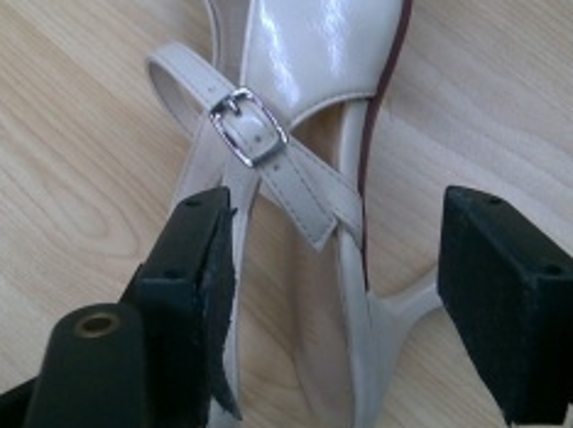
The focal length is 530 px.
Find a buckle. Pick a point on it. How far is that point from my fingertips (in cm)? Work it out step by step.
Where the fingertips would meet: pixel (334, 231), depth ≈ 11.2 cm
Buckle: pixel (241, 99), depth ≈ 12.5 cm
Ahead = object depth − fingertip depth = 12.5 − 11.2 = 1.3 cm
Right of the fingertips ≈ -2.1 cm
Down from the fingertips ≈ -3.0 cm
Total distance = √(ahead² + right² + down²) = √(1.3² + (-2.1)² + (-3.0)²) = 3.9 cm
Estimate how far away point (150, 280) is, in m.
0.074
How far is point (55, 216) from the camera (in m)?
0.193
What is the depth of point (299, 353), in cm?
17.7
